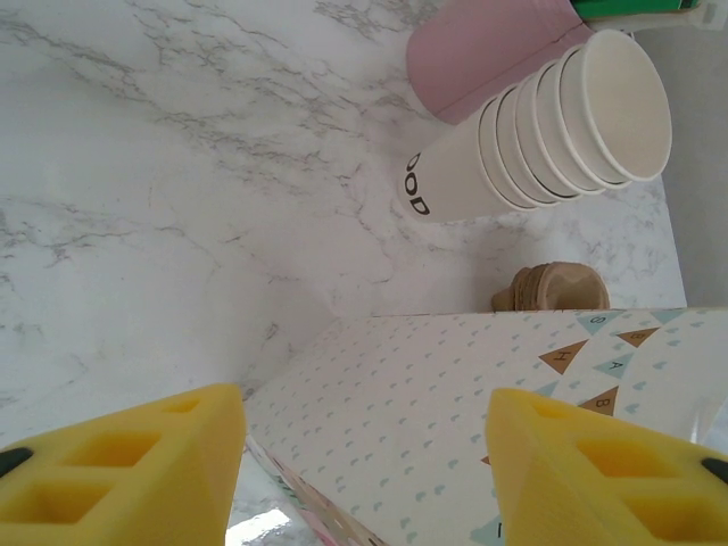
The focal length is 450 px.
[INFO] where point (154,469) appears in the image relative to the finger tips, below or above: below
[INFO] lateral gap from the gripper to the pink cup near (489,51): 3.7 inches to the right
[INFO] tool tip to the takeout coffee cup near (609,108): 9.2 inches
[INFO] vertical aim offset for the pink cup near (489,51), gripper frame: 2.2 inches up
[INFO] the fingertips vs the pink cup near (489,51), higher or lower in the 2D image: lower
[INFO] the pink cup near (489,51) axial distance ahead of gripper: 12.6 inches
